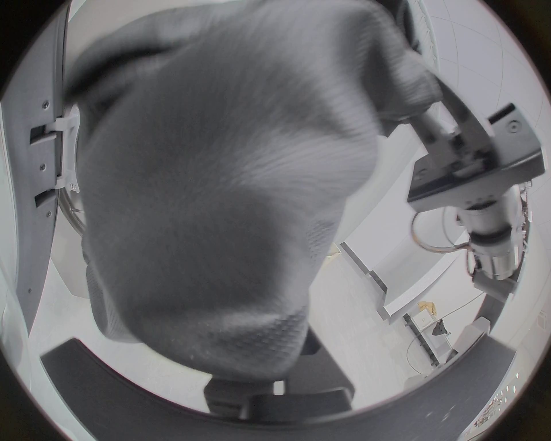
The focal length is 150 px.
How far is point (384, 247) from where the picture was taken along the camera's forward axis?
6.438 feet

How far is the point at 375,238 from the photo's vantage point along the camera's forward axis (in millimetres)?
2041

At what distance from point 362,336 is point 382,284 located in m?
1.606

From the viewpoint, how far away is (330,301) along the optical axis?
0.999m

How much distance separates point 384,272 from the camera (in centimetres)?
199.1

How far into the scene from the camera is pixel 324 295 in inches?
40.24

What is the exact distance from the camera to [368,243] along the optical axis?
82.84 inches

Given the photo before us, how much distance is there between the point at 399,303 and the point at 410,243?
1.073 m

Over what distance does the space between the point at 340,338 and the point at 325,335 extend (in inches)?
5.74

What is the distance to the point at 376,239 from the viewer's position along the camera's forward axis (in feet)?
6.671

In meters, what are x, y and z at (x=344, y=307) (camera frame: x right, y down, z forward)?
(0.566, 0.714, 1.040)

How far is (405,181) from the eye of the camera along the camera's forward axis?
1.781 metres

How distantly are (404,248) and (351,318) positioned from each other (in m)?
1.651

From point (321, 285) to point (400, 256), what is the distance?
174.5 centimetres

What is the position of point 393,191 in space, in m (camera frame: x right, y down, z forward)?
(1.816, -0.427, 1.892)

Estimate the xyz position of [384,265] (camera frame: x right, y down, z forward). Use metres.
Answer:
(1.760, 0.735, 1.994)

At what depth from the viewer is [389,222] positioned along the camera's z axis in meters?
1.931
